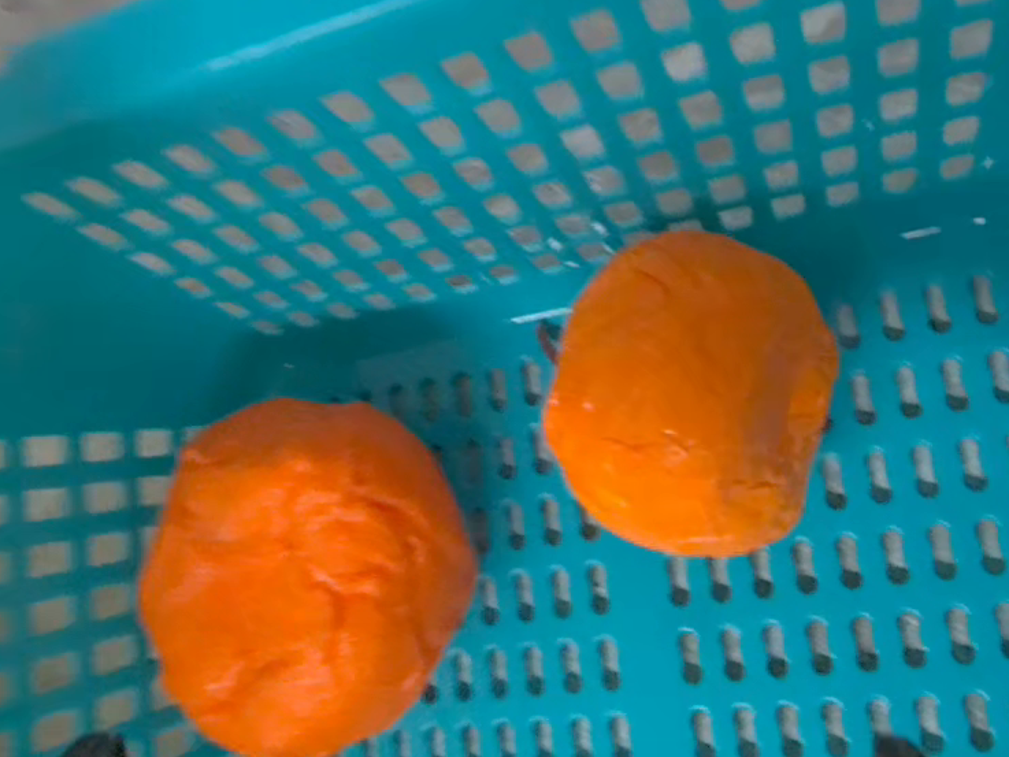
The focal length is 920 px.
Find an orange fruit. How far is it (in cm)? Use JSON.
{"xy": [304, 589], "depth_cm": 18.1}
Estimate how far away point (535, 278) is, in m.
0.217
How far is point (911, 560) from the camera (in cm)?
18.8
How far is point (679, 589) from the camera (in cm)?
20.7
